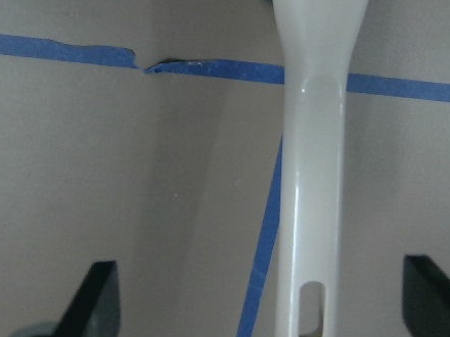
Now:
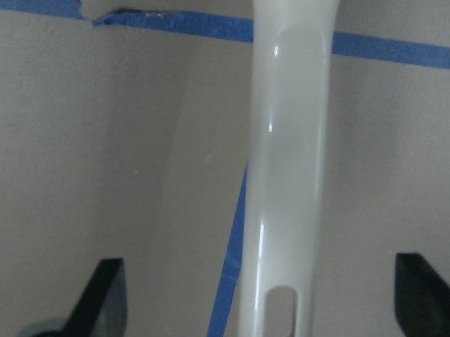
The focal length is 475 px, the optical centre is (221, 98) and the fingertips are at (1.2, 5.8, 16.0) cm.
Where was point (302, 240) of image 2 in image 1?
[326, 244]
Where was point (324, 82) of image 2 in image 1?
[340, 118]
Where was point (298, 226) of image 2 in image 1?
[323, 232]
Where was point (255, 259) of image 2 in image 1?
[291, 259]
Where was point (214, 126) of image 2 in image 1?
[243, 154]
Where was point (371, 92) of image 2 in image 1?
[375, 122]
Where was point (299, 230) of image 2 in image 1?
[324, 235]
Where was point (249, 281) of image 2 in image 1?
[284, 277]
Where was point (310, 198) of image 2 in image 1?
[332, 213]
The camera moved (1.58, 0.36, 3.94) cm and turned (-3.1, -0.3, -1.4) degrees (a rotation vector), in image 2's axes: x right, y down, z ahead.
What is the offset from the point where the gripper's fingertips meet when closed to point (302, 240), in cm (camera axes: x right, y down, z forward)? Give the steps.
In image 1: (326, 244)
Lens distortion: small
Without the rotation = (326, 244) rotated by (3.1, 0.3, 1.4) degrees = (324, 219)
Parallax in x = 324 - 302 = 22 px
Pixels from centre = 324 - 221 = 103 px
Depth = (focal length * move right - pixels from centre * move ahead) / parallax = (475 * 1.58 - 103 * 3.94) / 22 = (750.5 - 405.82) / 22 = 344.68 / 22 = 15.7 cm
Right of the camera = (x - centre x) * depth / focal length = (302 - 221) * 15.7 / 475 = 2.7 cm
Down from the camera = (y - centre y) * depth / focal length = (240 - 98) * 15.7 / 475 = 4.7 cm
Offset = (right, down, depth) - fingertips = (2.7, 4.7, 15.7) - (1.2, 5.8, 16.0) = (1.5, -1.1, -0.3) cm
If I closed now, would that point be between the fingertips? maybe
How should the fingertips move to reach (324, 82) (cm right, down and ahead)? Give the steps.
In image 1: (340, 118)
Lens distortion: small
Without the rotation = (340, 118) rotated by (3.1, 0.3, 1.4) degrees = (342, 95)
Parallax in x = 342 - 324 = 18 px
Pixels from centre = 342 - 221 = 121 px
Depth = (focal length * move right - pixels from centre * move ahead) / parallax = (475 * 1.58 - 121 * 3.94) / 18 = (750.5 - 476.74) / 18 = 273.76 / 18 = 15.2 cm
Right of the camera = (x - centre x) * depth / focal length = (324 - 221) * 15.2 / 475 = 3.3 cm
Down from the camera = (y - centre y) * depth / focal length = (82 - 98) * 15.2 / 475 = -0.5 cm
Offset = (right, down, depth) - fingertips = (3.3, -0.5, 15.2) - (1.2, 5.8, 16.0) = (2.1, -6.3, -0.8) cm
If I closed now, would that point be between the fingertips? no
